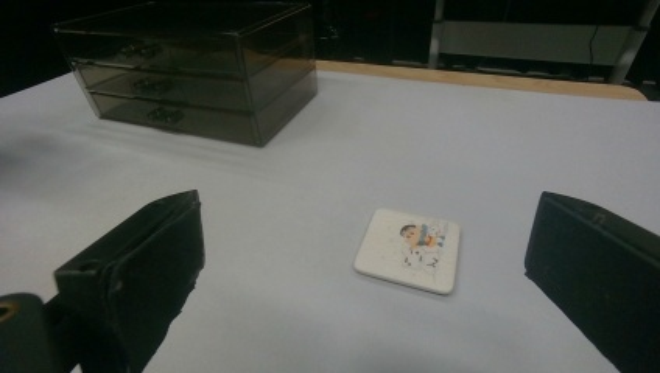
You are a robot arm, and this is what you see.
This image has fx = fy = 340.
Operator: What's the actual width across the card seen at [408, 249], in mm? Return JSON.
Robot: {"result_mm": 58}
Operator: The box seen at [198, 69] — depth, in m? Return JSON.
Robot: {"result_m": 0.302}
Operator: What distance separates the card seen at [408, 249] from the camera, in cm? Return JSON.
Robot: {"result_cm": 21.3}
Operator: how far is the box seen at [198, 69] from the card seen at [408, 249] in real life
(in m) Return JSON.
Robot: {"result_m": 0.239}
